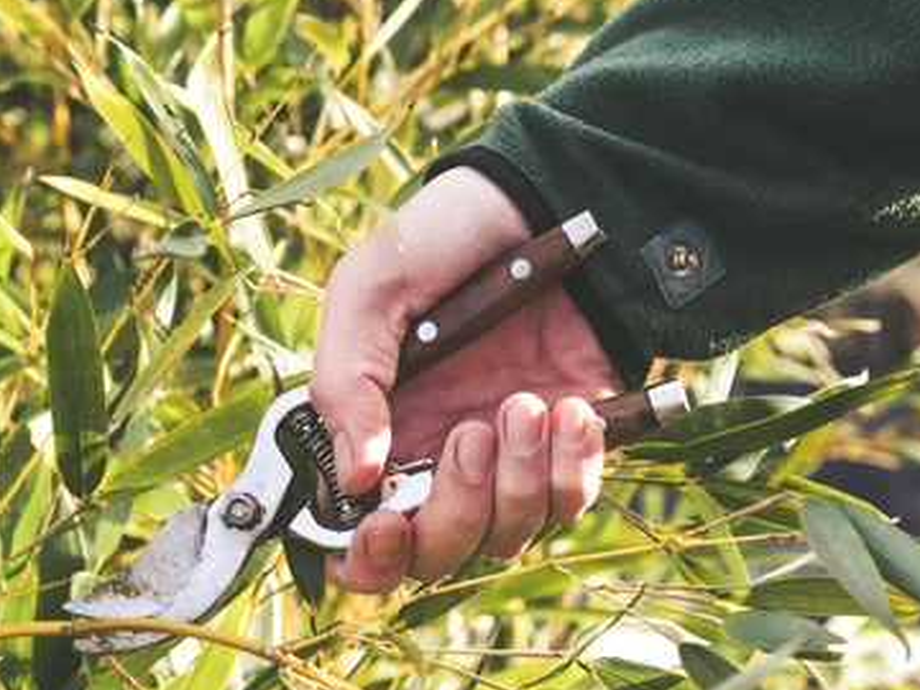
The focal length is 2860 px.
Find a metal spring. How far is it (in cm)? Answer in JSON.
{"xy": [325, 463], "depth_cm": 90.0}
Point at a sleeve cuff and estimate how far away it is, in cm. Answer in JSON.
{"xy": [576, 277], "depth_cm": 95.7}
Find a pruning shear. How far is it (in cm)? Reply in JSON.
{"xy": [307, 458], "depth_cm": 90.0}
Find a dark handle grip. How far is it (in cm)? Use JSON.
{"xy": [489, 300], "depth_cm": 92.7}
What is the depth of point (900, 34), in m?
0.93
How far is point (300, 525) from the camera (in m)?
0.90
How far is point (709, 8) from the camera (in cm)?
95.9
